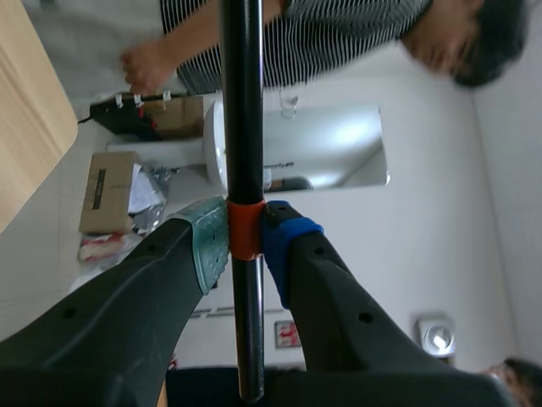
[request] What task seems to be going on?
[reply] The gripper seems to be grasping and holding a long rod.
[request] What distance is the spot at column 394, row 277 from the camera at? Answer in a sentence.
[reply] The spot at column 394, row 277 has a depth from the camera of 2.33 m.
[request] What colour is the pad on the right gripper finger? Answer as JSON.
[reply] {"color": "blue"}
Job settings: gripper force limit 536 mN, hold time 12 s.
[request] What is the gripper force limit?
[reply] The gripper force limit is 536 mN.
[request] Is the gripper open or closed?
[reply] Closed on a rod
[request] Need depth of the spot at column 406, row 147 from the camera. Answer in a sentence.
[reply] The z-distance from the camera to the spot at column 406, row 147 is 2.44 m.
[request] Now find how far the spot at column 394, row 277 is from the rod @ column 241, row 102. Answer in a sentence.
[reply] Measured in 3D, the distance from the rod @ column 241, row 102 to the spot at column 394, row 277 is 2.44 m.
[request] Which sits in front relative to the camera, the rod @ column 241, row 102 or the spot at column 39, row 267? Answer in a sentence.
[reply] Between the spot at column 39, row 267 and the rod @ column 241, row 102, the nearer to the camera turns out to be the rod @ column 241, row 102.
